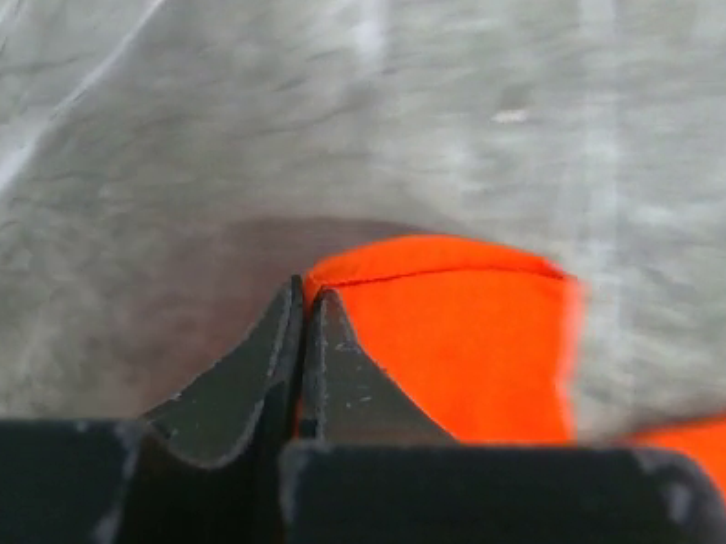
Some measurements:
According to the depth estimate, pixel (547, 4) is 10 inches from the camera.
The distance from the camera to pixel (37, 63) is 6 inches.
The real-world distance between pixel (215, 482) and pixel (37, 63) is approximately 6 inches.
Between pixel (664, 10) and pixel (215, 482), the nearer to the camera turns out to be pixel (215, 482).
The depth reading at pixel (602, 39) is 10 inches.
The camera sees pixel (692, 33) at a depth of 11 inches.
